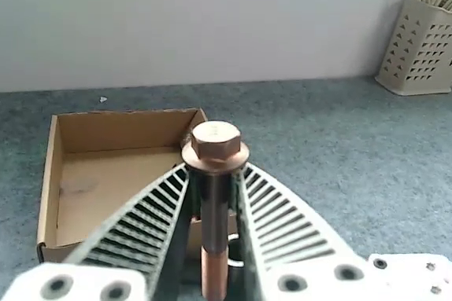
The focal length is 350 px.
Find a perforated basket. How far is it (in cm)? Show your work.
Pixel: (432, 42)
Edge pixels: (412, 94), (444, 10)
Size in pixels = √((444 - 412)² + (94 - 10)²) = 90 px
True size ≈ 15.5 cm
Distance = focal length × true size / size in pixels = 350 × 15.5 / 90 = 60.3 cm
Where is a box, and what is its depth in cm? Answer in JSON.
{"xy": [105, 155], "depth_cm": 38.1}
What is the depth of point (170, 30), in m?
0.488
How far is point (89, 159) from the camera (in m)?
0.373
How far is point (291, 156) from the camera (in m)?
0.435
